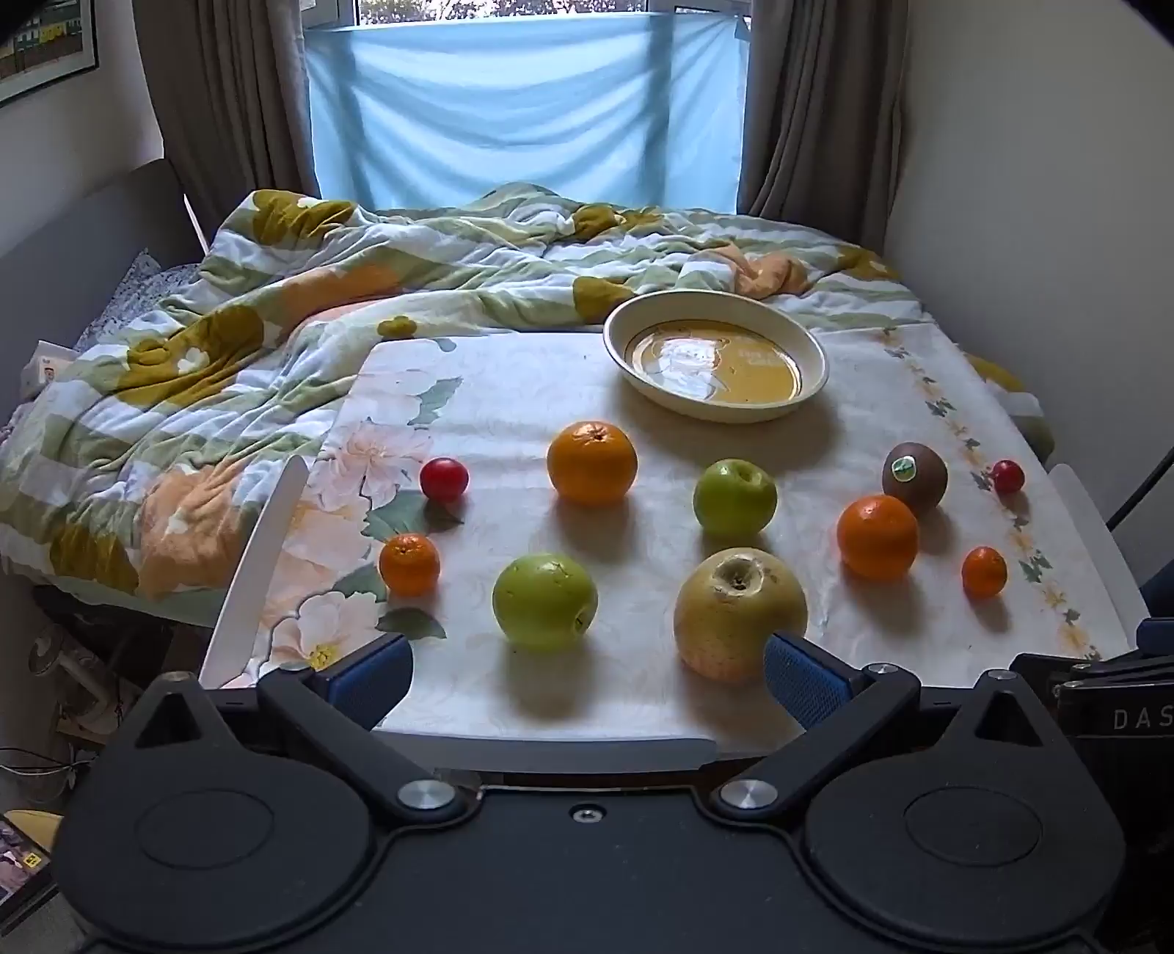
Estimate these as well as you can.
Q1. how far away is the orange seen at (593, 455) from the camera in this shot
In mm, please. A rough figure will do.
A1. 324 mm

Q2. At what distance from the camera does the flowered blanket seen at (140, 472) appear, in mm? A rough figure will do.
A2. 620 mm

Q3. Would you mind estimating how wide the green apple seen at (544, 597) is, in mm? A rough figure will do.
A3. 51 mm

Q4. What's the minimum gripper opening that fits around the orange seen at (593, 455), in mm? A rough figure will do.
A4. 55 mm

